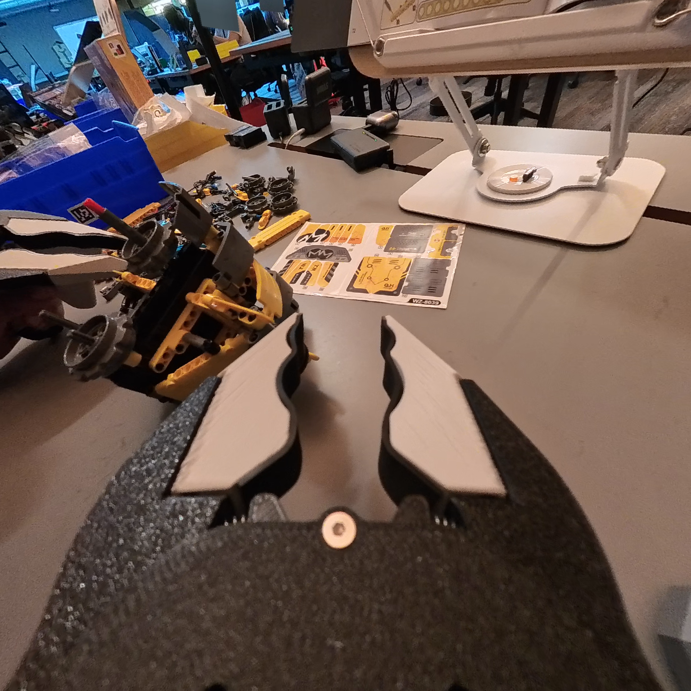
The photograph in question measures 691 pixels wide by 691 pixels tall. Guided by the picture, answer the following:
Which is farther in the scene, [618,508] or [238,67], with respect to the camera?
[238,67]

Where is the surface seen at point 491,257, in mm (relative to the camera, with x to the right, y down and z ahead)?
(133, -80, 264)

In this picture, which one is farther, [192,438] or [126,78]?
[126,78]

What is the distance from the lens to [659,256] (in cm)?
22.5

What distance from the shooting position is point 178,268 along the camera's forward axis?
19.7 cm

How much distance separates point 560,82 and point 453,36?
6.048 ft

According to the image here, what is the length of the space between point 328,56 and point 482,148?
3.138 meters

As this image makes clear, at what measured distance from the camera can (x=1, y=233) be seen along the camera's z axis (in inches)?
9.91

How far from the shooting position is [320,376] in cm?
22.0

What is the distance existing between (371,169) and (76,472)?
0.485 meters

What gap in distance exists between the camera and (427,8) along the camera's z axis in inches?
8.50

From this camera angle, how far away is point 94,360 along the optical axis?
14.2cm

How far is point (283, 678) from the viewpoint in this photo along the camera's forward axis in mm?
37

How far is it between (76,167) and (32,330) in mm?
310

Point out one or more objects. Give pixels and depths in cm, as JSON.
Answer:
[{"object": "vehicle", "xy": [187, 299], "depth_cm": 18.8}, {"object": "sticker sheet", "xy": [370, 261], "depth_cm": 29.6}, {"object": "black box", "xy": [358, 147], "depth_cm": 44.6}]

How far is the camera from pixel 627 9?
14.2 centimetres

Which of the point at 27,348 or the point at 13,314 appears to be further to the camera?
the point at 27,348

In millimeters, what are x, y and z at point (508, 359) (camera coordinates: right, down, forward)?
(110, 9, 196)
